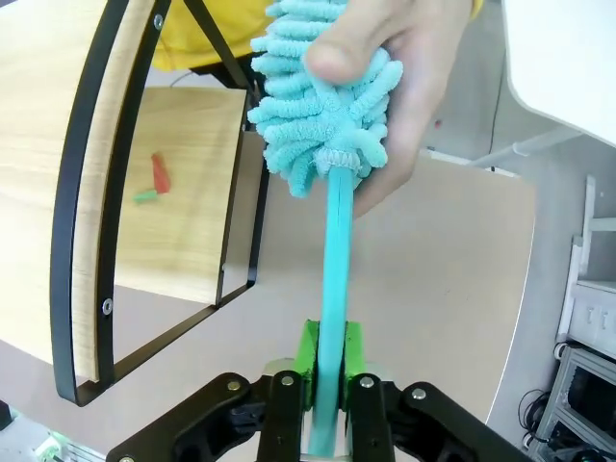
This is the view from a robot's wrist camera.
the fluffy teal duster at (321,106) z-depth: 14 centimetres.
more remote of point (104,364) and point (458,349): Point (458,349).
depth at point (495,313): 45 centimetres.
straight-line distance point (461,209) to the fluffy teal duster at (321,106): 38 centimetres.
